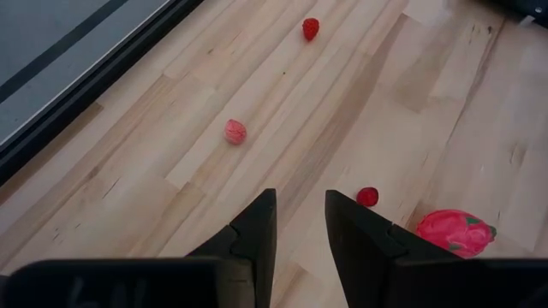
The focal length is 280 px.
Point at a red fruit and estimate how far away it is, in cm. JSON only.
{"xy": [311, 24], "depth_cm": 37.9}
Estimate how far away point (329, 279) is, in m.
0.285
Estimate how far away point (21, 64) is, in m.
1.252
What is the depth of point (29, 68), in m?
1.245
